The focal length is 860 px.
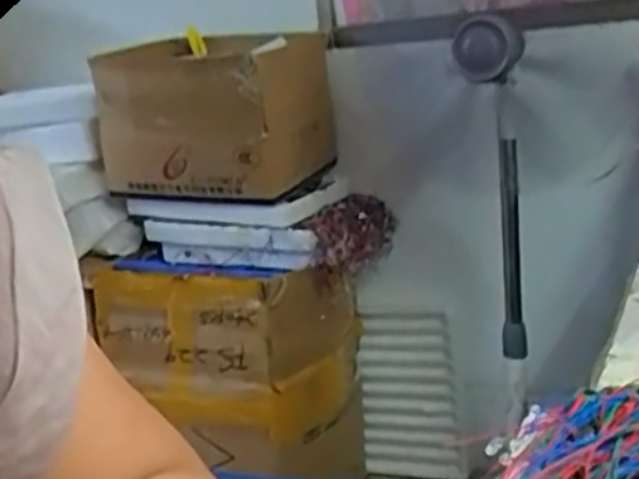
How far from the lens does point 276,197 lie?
1.567 meters

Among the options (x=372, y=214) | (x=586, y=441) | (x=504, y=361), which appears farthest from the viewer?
(x=372, y=214)

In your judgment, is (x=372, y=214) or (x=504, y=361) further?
(x=372, y=214)

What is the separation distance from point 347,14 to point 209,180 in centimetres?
49.1

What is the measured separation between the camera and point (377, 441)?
70.76 inches

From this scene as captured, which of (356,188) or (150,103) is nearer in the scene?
(150,103)

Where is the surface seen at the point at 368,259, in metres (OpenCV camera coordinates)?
(0.095, 0.038, 1.652)

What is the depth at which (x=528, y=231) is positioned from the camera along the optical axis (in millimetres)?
1425

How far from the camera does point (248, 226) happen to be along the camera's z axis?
1.570m

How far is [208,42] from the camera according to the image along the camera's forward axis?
5.869 ft

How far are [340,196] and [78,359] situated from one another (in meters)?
1.396

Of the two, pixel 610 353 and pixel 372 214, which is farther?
pixel 372 214

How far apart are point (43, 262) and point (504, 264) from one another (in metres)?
1.259

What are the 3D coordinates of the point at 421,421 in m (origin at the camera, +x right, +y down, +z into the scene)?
(0.214, 0.381, 1.787)

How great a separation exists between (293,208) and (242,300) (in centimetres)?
23.9

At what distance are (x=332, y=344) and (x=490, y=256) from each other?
32.3 cm

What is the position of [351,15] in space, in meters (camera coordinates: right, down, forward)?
(0.065, -0.463, 1.769)

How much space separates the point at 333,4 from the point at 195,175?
48.9 cm

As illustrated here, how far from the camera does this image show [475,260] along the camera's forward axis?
1.516 meters

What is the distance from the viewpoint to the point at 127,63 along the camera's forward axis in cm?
159.4

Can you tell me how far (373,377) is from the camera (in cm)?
181.4

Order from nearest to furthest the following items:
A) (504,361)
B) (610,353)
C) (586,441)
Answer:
1. (586,441)
2. (610,353)
3. (504,361)

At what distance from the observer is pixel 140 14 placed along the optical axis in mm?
1916
